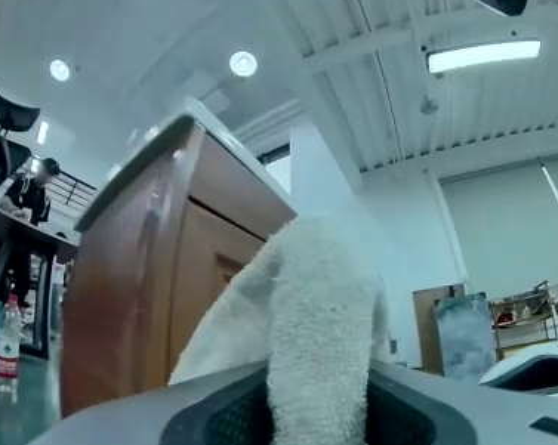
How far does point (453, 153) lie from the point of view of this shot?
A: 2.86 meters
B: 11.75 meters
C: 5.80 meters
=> A: 2.86 meters
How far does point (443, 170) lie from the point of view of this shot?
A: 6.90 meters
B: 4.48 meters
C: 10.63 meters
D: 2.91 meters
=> D: 2.91 meters
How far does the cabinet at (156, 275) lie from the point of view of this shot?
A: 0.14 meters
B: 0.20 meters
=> A: 0.14 meters
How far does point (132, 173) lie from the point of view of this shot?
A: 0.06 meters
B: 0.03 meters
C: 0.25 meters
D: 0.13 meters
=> C: 0.25 meters
